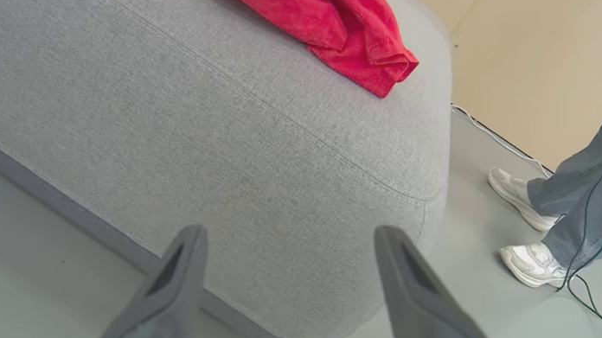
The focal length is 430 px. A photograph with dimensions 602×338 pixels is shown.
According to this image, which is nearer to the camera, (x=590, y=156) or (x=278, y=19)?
(x=278, y=19)

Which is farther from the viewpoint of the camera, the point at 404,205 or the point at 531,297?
the point at 531,297

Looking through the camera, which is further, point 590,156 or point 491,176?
point 491,176

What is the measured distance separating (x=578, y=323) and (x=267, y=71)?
103.9 centimetres

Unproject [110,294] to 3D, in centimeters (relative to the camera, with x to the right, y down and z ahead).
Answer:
(-22.9, 15.1, 49.8)

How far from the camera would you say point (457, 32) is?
155.4 centimetres

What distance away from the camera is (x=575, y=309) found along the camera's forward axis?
3.399 ft

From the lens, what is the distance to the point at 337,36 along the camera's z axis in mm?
396

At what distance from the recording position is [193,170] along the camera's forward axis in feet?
1.238

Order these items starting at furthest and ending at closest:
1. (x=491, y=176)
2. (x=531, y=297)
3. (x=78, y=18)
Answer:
(x=491, y=176) > (x=531, y=297) > (x=78, y=18)

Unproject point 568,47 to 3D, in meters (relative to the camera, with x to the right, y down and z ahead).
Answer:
(0.946, -0.432, 1.484)

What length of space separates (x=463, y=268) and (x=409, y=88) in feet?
1.890

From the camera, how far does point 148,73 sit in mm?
363

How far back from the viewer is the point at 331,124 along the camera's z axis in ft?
1.224

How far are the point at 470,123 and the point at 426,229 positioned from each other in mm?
1475

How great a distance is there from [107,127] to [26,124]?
95 millimetres

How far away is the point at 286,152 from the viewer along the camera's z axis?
0.364 metres

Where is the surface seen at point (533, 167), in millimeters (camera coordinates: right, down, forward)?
(918, -6, 1665)

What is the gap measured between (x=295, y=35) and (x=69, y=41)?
0.200 m

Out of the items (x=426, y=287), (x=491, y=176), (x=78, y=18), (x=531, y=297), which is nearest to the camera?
(x=426, y=287)

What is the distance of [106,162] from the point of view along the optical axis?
1.302 feet

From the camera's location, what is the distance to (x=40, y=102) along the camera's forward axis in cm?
39.1

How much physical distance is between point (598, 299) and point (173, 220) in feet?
4.088
